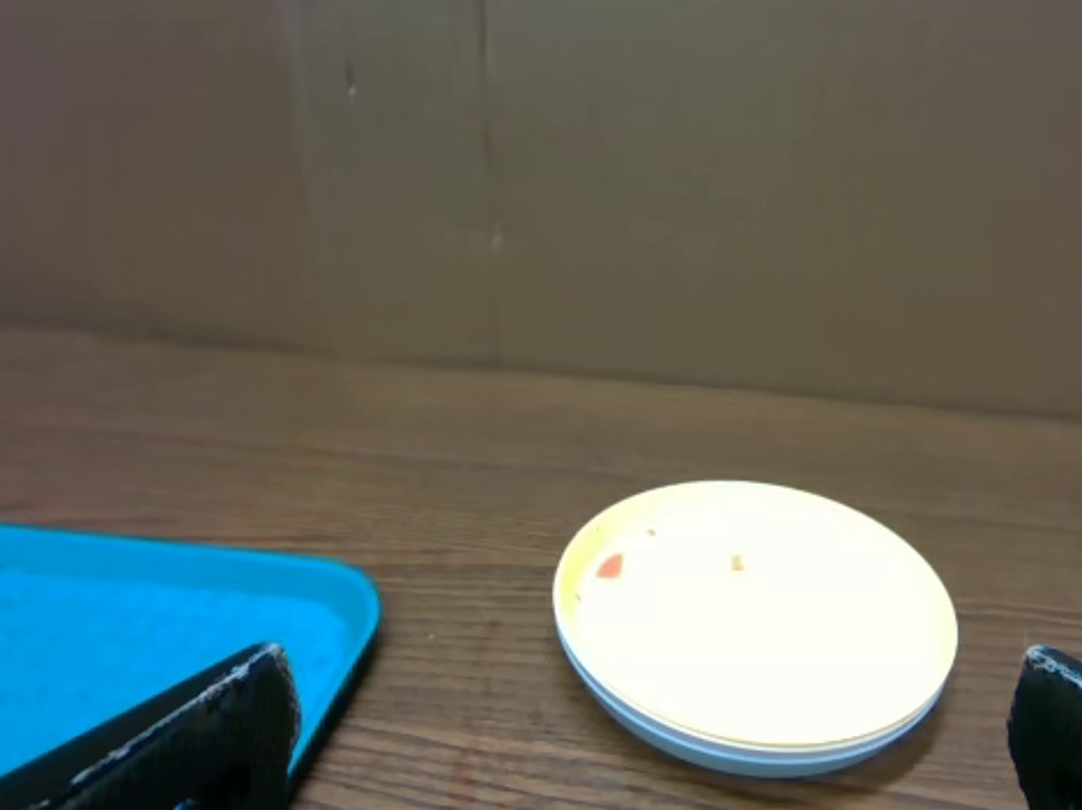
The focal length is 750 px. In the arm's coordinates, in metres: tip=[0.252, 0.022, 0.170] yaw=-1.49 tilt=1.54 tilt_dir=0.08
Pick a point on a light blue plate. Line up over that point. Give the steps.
Light blue plate: pixel (70, 620)
Where the gripper would land: below the picture
Error right in the picture ≈ -0.259 m
Error up in the picture ≈ 0.192 m
Picture right, in the arm's axes = (cos(yaw), sin(yaw)) = (cos(-1.49), sin(-1.49)) = (0.081, -0.997)
Picture up, in the arm's axes = (-sin(yaw), cos(yaw)) = (0.997, 0.081)
Move = error right * picture right + error up * picture up = -0.259 * (0.081, -0.997) + 0.192 * (0.997, 0.081) = (0.170, 0.274) m
Goal = tip + move = (0.252, 0.022) + (0.170, 0.274) = (0.422, 0.296) m
Distance to move = sqrt(0.170^2 + 0.274^2) = 0.322 m
Lined up already (within 0.02 m)? 0.322 >= 0.02, so no
